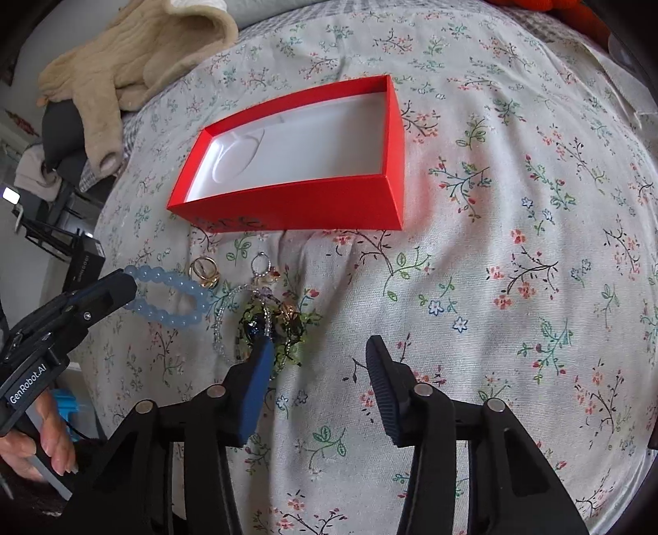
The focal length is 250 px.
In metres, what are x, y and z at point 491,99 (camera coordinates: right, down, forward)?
(0.157, -0.166, 0.150)

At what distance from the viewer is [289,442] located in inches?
5.14

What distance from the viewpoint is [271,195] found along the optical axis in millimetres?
138

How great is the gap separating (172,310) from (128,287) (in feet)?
0.321

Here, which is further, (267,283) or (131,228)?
(131,228)

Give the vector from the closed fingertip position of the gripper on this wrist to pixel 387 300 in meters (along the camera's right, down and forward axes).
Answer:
(0.037, -0.024, 0.015)

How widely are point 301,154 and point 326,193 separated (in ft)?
0.178

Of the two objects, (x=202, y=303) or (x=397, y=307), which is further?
(x=202, y=303)

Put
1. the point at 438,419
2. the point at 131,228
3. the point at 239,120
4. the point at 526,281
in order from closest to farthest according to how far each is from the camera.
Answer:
the point at 438,419 → the point at 526,281 → the point at 239,120 → the point at 131,228

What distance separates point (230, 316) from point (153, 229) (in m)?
0.189

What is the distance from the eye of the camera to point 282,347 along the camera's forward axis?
0.513 feet

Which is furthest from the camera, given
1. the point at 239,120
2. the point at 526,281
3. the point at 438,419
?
the point at 239,120

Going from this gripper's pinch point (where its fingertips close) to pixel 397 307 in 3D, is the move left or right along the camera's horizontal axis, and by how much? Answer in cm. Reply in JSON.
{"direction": "right", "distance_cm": 4.3}

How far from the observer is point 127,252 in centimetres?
27.6

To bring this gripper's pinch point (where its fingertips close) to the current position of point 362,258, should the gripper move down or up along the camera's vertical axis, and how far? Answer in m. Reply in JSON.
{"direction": "up", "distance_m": 0.048}

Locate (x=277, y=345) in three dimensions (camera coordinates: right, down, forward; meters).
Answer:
(-0.029, 0.044, 0.158)

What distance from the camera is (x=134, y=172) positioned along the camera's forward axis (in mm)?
368

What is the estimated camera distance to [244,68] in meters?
0.308

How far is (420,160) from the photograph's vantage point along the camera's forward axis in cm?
16.3

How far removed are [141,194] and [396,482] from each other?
1.509 ft

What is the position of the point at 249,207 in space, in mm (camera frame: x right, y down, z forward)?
(-48, -47, 159)

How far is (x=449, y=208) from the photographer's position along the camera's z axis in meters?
0.145

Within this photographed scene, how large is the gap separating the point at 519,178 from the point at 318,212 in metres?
0.149

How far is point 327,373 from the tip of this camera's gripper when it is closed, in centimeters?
2.4

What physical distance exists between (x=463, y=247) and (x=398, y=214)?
0.046 metres

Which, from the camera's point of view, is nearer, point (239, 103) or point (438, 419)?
point (438, 419)

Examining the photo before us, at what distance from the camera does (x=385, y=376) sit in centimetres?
8.7
